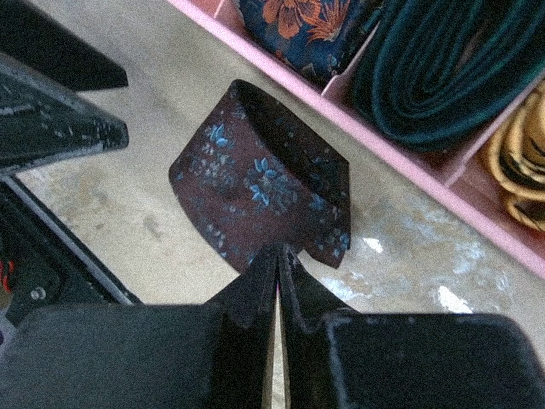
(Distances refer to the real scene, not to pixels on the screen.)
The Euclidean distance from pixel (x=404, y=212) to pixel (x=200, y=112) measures 157 millimetres.
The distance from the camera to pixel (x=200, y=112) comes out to 243 millimetres.
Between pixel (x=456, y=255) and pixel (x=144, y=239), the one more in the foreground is pixel (x=456, y=255).
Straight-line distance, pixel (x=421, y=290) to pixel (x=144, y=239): 220 millimetres.
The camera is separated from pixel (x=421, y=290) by 212 millimetres.
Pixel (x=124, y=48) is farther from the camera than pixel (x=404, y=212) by 49 millimetres.
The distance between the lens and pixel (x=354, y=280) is 226 millimetres.
